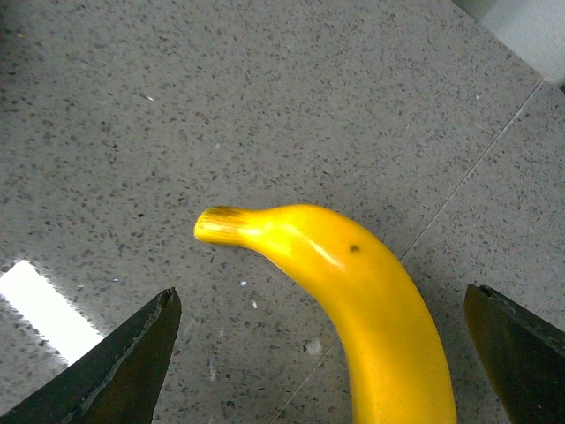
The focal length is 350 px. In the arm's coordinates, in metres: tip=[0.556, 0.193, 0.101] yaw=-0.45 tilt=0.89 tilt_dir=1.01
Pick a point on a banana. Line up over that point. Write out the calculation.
Banana: pixel (371, 301)
Spot straight below the gripper: (278, 314)
Offset right in the image ≈ 0.030 m
Offset up in the image ≈ 0.002 m
Image right, in the arm's axes = (cos(yaw), sin(yaw)) = (cos(-0.45), sin(-0.45)) = (0.900, -0.435)
Image up, in the arm's axes = (-sin(yaw), cos(yaw)) = (0.435, 0.900)
Move = offset right × image right + offset up × image up = 0.030 × (0.900, -0.435) + 0.002 × (0.435, 0.900) = (0.028, -0.011) m
New position = tip + move = (0.556, 0.193) + (0.028, -0.011) = (0.584, 0.182) m
Distance to move = √(0.028² + (-0.011)²) = 0.030 m
Already lined up (within 0.02 m)? 0.030 ≥ 0.02, so no
